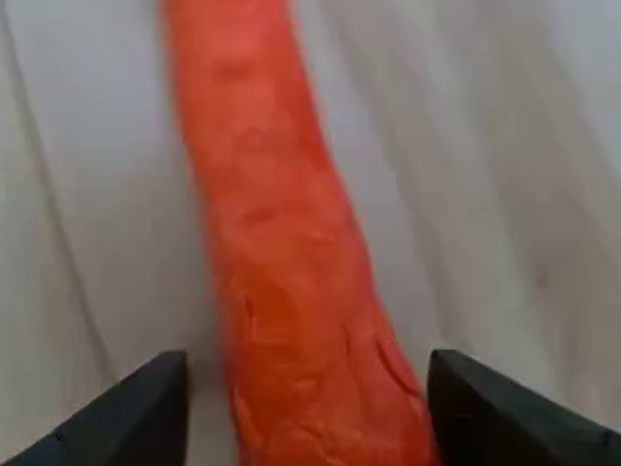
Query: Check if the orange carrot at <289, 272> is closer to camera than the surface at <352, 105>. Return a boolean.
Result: True
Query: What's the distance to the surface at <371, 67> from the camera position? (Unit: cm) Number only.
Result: 12.1
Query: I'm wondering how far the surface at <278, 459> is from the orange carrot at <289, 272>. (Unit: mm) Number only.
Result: 26
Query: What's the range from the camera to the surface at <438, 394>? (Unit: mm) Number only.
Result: 102
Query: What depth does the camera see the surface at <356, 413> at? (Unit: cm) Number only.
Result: 8.5
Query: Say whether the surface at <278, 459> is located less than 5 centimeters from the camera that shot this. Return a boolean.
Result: False
